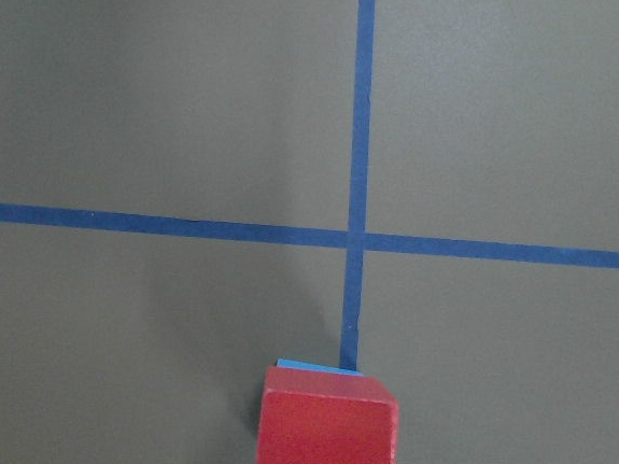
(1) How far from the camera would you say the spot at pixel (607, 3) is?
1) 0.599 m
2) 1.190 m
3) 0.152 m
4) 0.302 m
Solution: 4
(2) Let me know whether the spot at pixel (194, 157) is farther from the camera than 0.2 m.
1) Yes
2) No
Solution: 1
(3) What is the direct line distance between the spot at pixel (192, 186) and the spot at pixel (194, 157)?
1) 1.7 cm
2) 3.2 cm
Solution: 1
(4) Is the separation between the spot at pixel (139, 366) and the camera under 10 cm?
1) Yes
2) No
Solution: 2
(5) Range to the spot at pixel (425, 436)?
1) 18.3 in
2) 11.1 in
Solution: 2
